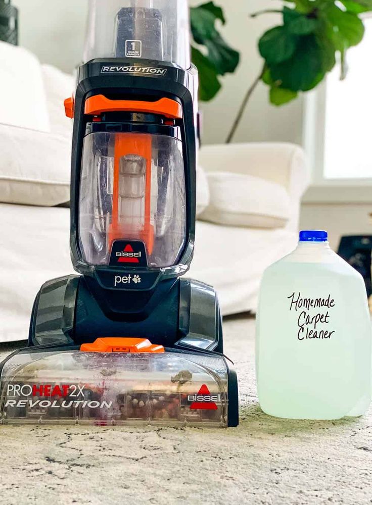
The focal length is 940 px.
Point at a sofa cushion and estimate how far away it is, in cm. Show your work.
Pixel: (246, 201)
Opposite edges: (211, 195), (289, 209)
Apparent span = sqrt((289 - 211)**2 + (209 - 195)**2) = 79 px
Real span ~ 29.1 cm
Distance from the camera = focal length * real span / apparent span = 940 * 29.1 / 79 = 346.3 cm
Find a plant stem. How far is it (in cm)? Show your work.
Pixel: (244, 106)
Opposite edges: (226, 143), (264, 65)
Apparent span = sqrt((264 - 226)**2 + (143 - 65)**2) = 87 px
Real span ~ 42.0 cm
Distance from the camera = focal length * real span / apparent span = 940 * 42.0 / 87 = 453.8 cm
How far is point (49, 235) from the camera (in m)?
2.76
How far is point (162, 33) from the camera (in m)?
2.28
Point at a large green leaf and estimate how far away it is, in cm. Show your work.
Pixel: (300, 66)
Opposite edges: (283, 87), (318, 44)
Apparent span = sqrt((318 - 283)**2 + (87 - 44)**2) = 55 px
Real span ~ 23.9 cm
Distance from the camera = focal length * real span / apparent span = 940 * 23.9 / 55 = 408.5 cm
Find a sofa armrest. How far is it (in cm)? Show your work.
Pixel: (264, 166)
Opposite edges: (203, 146), (308, 184)
Apparent span = sqrt((308 - 203)**2 + (184 - 146)**2) = 112 px
Real span ~ 44.6 cm
Distance from the camera = focal length * real span / apparent span = 940 * 44.6 / 112 = 374.3 cm
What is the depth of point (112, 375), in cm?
211.3
